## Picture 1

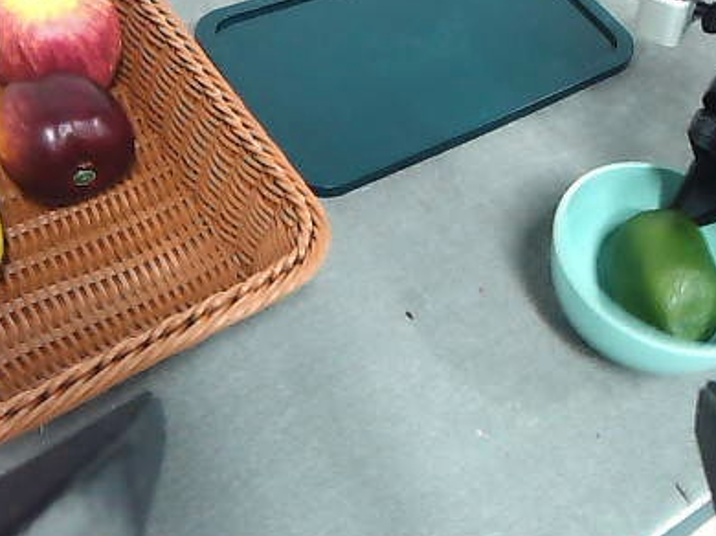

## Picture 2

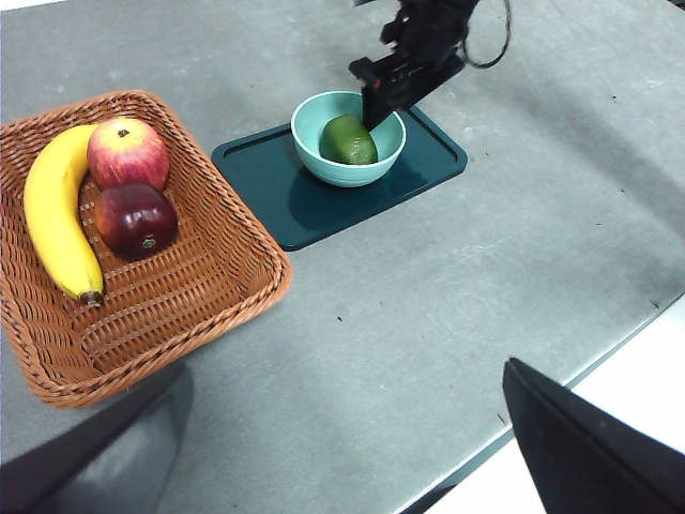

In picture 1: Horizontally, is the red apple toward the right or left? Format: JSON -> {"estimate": "left"}
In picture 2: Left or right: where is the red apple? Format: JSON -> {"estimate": "left"}
